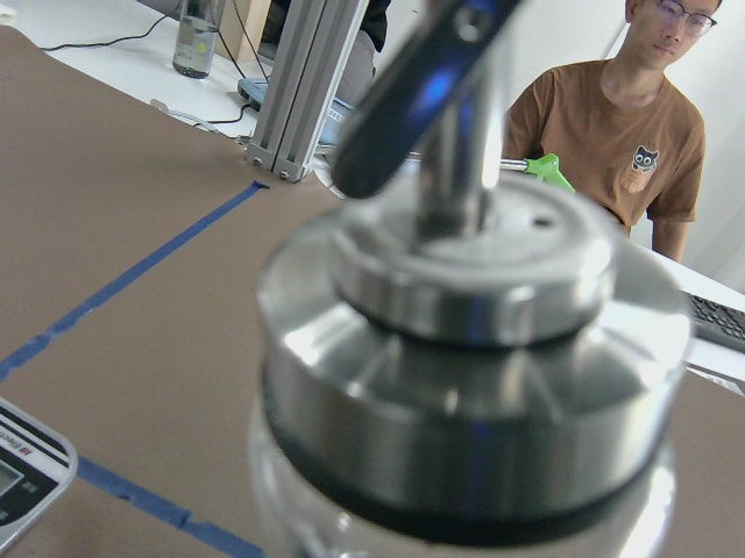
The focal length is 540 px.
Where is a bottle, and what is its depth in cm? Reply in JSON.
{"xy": [203, 31], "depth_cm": 98.3}
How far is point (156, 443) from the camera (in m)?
0.29
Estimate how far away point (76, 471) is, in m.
0.24
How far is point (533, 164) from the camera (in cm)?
106.9
